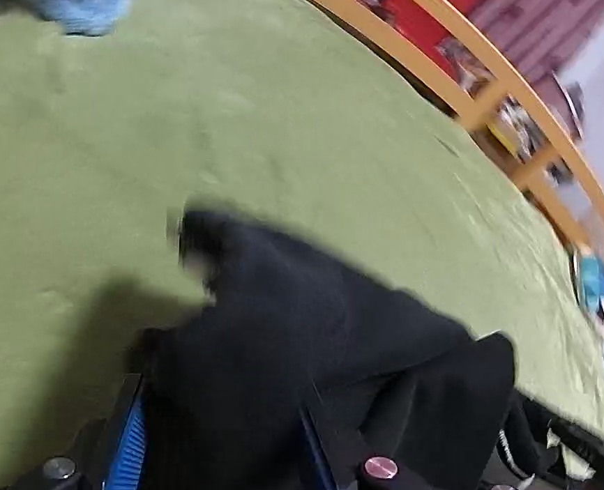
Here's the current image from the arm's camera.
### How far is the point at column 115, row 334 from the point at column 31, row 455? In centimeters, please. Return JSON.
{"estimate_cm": 8.1}

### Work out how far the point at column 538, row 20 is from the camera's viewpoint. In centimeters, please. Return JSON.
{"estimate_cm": 202.4}

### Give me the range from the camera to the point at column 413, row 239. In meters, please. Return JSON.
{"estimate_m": 0.519}

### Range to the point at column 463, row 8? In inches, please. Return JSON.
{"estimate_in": 75.5}

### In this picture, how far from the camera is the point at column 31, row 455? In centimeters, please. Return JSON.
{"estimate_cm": 14.2}

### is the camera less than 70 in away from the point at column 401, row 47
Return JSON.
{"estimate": true}

